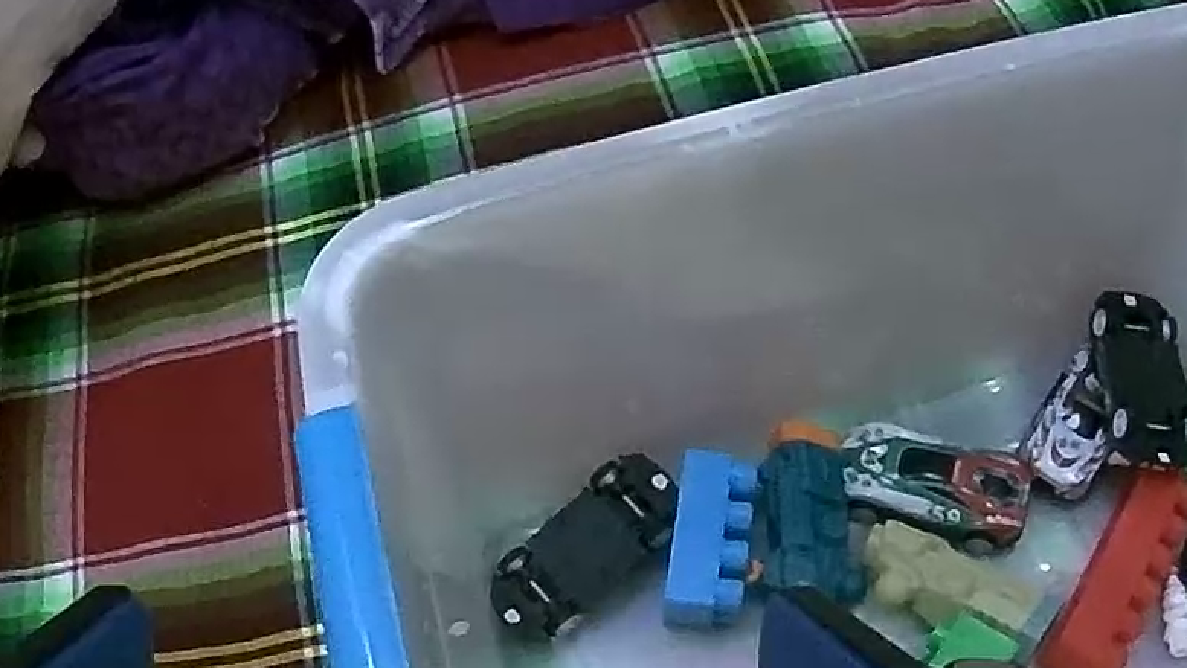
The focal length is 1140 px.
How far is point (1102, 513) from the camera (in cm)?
32.1
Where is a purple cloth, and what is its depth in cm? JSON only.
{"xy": [179, 86], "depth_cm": 42.9}
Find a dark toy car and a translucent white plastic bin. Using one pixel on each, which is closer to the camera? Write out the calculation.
Dark toy car: at (586, 554), depth ≈ 33.9 cm
Translucent white plastic bin: at (899, 244), depth ≈ 29.2 cm
Comparison: 29.2 < 33.9
Closer: translucent white plastic bin
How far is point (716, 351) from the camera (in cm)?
31.2
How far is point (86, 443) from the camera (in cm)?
41.6
